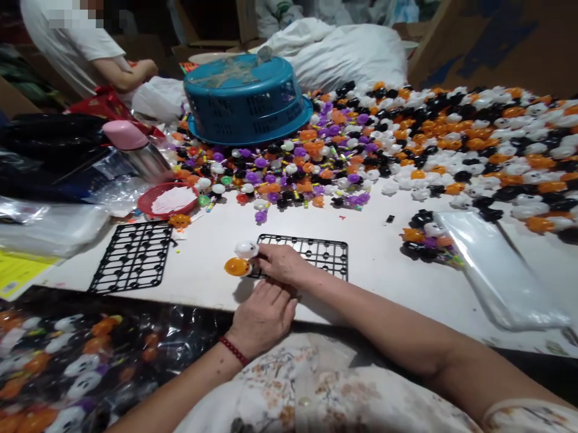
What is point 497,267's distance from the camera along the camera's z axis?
0.390 m

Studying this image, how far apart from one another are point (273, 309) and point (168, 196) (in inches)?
17.56

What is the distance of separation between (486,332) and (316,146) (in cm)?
60.7

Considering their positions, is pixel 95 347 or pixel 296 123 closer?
pixel 95 347

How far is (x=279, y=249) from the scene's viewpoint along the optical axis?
0.331 metres

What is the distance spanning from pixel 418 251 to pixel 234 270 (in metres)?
0.374

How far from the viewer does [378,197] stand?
21.26 inches

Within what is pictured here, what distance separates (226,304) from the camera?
1.144 feet

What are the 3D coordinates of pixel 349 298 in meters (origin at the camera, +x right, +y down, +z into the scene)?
(0.084, 0.154, 0.271)

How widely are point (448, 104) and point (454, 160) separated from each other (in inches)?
10.22

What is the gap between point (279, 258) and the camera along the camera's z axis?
0.323 m

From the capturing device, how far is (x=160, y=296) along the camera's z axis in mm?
353

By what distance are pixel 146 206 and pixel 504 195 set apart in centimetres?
94.4

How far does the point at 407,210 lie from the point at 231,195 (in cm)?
47.7

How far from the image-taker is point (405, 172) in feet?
1.900

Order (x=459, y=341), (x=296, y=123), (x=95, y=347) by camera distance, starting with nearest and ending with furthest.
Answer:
(x=459, y=341) → (x=95, y=347) → (x=296, y=123)

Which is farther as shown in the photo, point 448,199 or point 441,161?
point 441,161

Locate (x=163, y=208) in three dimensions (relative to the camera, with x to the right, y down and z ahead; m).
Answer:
(-0.320, -0.029, 0.477)

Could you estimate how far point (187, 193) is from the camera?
48.4 cm

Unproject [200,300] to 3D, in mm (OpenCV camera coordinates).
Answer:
(-166, 209, 350)

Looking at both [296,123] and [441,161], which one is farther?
[441,161]

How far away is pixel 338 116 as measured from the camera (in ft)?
1.832

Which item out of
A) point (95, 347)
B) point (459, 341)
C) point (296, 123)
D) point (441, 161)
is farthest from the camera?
point (441, 161)
